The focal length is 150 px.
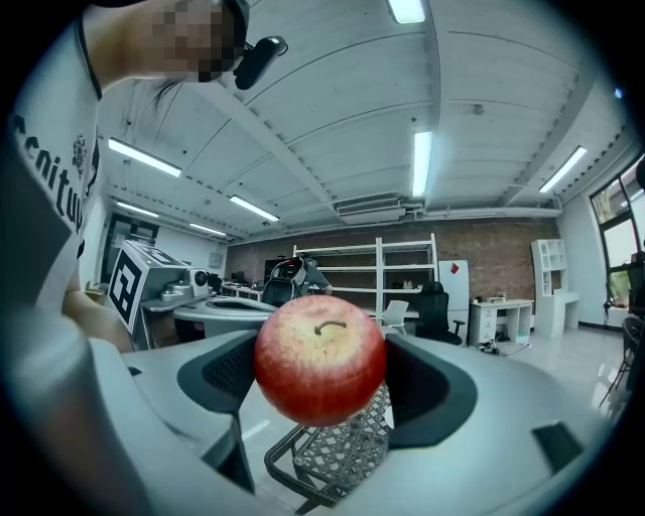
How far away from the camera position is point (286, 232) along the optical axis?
427.7 centimetres

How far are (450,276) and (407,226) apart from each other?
4.422ft

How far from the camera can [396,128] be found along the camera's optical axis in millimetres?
1277

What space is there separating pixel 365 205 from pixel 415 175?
1139 mm

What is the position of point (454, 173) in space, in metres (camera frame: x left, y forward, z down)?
(-2.001, 1.735, -1.270)

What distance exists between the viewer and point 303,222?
3.98 metres

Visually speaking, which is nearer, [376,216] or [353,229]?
[376,216]

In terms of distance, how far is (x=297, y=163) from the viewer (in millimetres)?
1867

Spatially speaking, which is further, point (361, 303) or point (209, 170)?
point (361, 303)

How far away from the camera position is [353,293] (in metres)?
3.15

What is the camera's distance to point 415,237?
9.123ft

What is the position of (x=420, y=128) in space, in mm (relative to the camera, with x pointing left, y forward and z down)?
(-1067, 1203, -1410)

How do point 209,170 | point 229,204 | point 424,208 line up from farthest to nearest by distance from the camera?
point 229,204 → point 424,208 → point 209,170

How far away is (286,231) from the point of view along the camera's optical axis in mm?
4275

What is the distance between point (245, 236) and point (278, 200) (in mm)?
2659

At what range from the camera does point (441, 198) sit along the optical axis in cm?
239.6

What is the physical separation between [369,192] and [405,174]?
72.8cm
